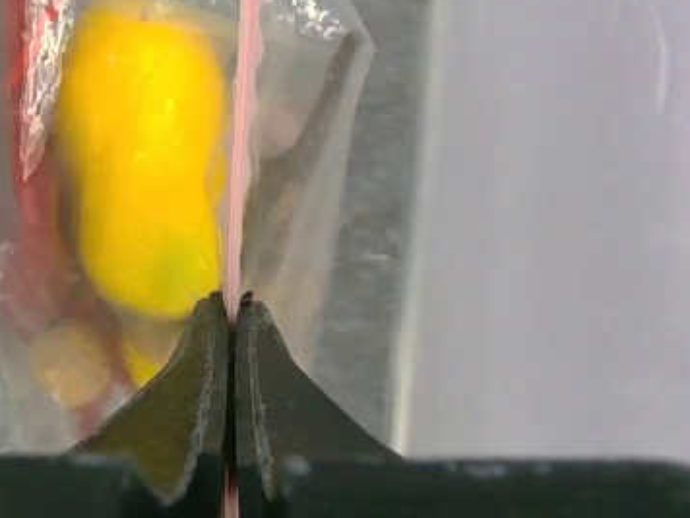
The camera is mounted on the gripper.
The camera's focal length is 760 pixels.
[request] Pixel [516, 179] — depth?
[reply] 52.2 cm.
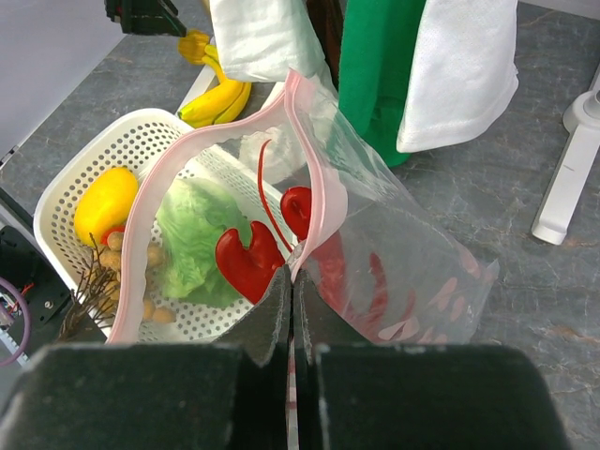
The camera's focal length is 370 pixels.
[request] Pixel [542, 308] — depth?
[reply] 39.2 cm.
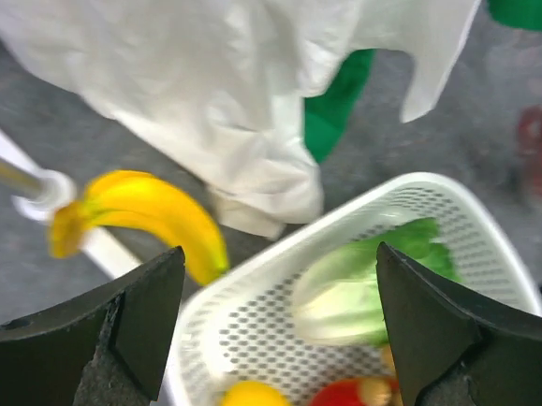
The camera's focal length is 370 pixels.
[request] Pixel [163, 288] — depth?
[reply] 12.4 cm.
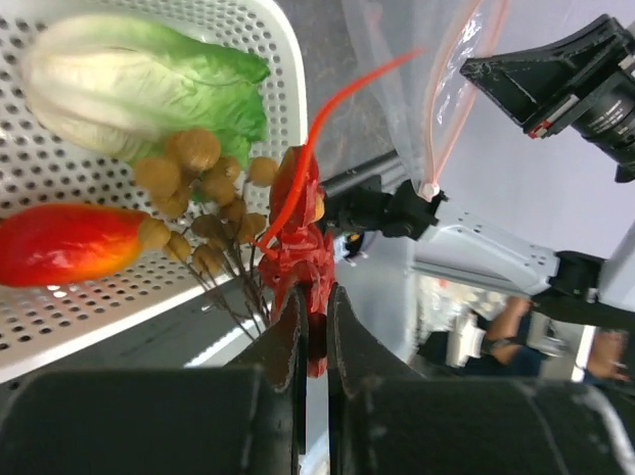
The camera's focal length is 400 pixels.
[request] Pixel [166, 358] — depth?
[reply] 42.5 cm.
